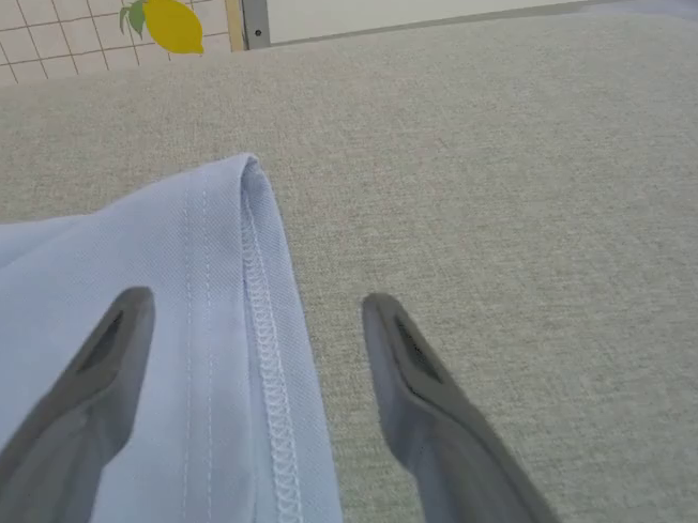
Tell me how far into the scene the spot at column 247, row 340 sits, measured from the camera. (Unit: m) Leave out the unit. 0.156
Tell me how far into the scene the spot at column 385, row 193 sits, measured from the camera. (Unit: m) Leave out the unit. 0.217
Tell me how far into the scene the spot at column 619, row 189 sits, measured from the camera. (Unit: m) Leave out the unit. 0.227
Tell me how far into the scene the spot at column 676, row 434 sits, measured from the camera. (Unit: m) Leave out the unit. 0.153
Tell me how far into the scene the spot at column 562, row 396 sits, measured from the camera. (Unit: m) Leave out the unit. 0.157
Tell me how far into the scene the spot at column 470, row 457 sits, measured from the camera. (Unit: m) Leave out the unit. 0.076
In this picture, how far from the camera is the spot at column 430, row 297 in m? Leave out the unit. 0.178
